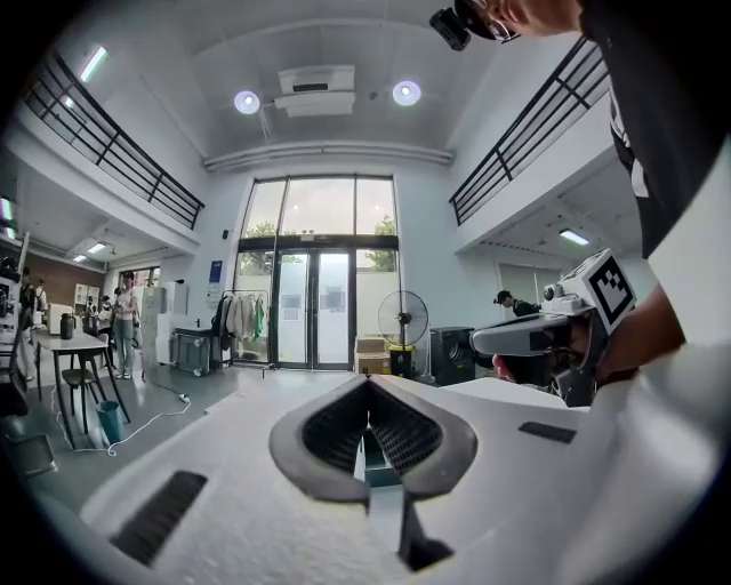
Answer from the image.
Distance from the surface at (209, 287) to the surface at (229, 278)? 1.6 feet.
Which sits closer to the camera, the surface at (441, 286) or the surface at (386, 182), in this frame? The surface at (441, 286).
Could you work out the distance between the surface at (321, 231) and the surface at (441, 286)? 9.1 feet.
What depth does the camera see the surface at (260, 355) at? 10.3 feet.
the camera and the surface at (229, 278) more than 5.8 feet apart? Yep.
